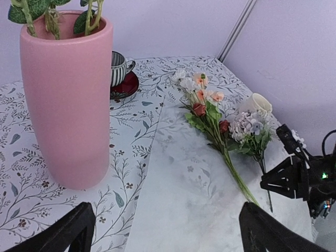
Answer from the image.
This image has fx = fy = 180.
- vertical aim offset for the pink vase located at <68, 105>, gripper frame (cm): up 4.0
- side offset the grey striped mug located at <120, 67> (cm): left 11.8
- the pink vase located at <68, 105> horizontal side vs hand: left
